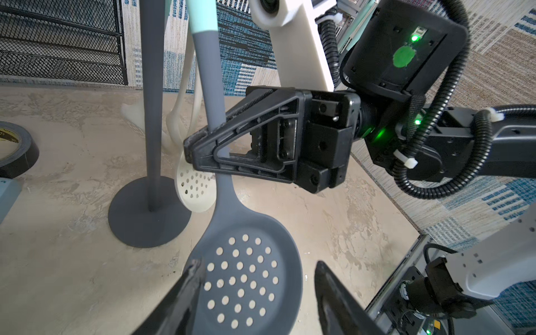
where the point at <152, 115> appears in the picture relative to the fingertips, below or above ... above
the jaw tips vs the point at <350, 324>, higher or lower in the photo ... higher
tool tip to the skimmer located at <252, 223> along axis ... 5 centimetres
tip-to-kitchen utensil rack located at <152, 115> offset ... 11 centimetres to the left, 4 centimetres up, 14 centimetres forward
